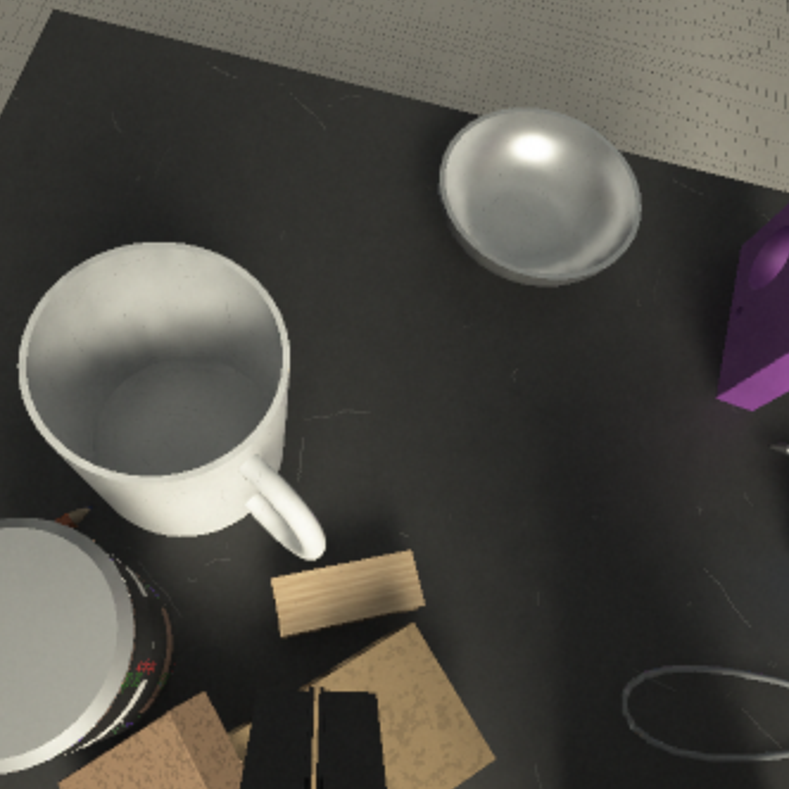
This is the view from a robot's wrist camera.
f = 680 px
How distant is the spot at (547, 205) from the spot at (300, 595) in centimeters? 26.7
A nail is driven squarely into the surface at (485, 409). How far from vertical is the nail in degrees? 0
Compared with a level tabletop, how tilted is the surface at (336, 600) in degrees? 0
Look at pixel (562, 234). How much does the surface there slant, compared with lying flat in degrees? 2
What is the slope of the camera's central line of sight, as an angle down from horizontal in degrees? 65
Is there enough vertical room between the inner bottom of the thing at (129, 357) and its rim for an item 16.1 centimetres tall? No
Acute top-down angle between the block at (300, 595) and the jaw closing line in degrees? 14
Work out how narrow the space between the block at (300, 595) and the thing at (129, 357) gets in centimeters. 1.0
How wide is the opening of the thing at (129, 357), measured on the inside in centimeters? 9.1
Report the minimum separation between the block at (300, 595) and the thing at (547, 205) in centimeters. 15.2
